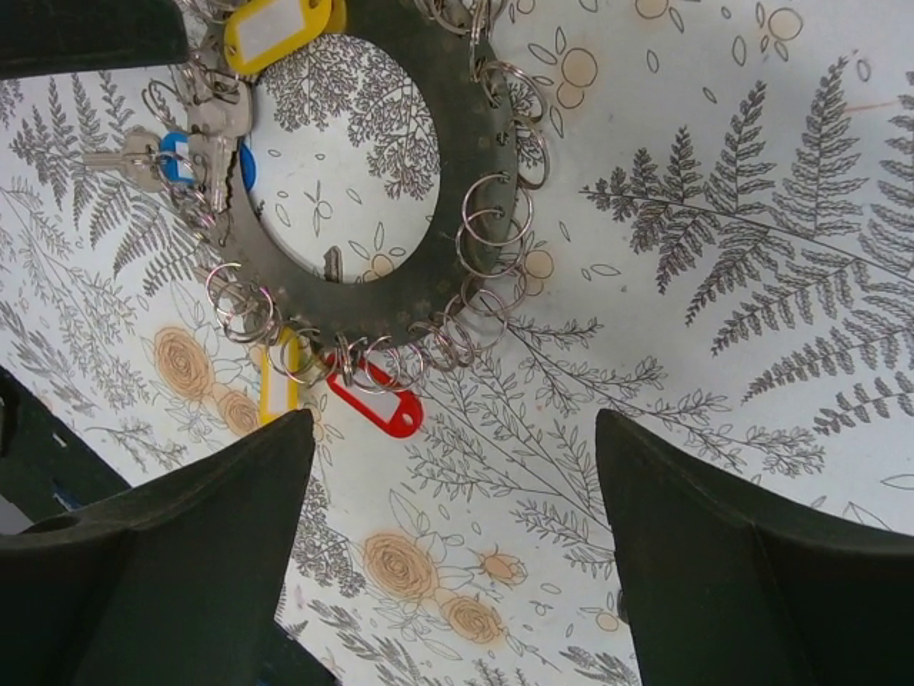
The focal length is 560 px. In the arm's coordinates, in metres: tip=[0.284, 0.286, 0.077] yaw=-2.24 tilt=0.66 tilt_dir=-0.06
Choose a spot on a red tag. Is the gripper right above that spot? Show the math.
Red tag: at (394, 410)
Spot straight below the gripper: (522, 350)
Offset right in the picture ≈ -0.054 m
Offset up in the picture ≈ -0.034 m
Picture right, in the arm's axes = (cos(yaw), sin(yaw)) = (cos(-2.24), sin(-2.24)) = (-0.620, -0.784)
Picture up, in the arm's axes = (-sin(yaw), cos(yaw)) = (0.784, -0.620)
Move = offset right × picture right + offset up × picture up = -0.054 × (-0.620, -0.784) + (-0.034) × (0.784, -0.620) = (0.007, 0.063) m
Goal = tip + move = (0.284, 0.286) + (0.007, 0.063) = (0.291, 0.349) m
Distance to move = √(0.007² + 0.063²) = 0.063 m
Lined up (within 0.02 m)? 0.063 ≥ 0.02, so no
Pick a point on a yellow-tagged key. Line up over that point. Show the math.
Yellow-tagged key: at (267, 29)
Spot straight below the gripper: (522, 350)
Offset right in the picture ≈ -0.093 m
Offset up in the picture ≈ 0.108 m
Picture right, in the arm's axes = (cos(yaw), sin(yaw)) = (cos(-2.24), sin(-2.24)) = (-0.620, -0.784)
Picture up, in the arm's axes = (-sin(yaw), cos(yaw)) = (0.784, -0.620)
Move = offset right × picture right + offset up × picture up = -0.093 × (-0.620, -0.784) + 0.108 × (0.784, -0.620) = (0.142, 0.006) m
Goal = tip + move = (0.284, 0.286) + (0.142, 0.006) = (0.426, 0.292) m
Distance to move = √(0.142² + 0.006²) = 0.142 m
Lined up before the move (within 0.02 m)? 0.142 ≥ 0.02, so no
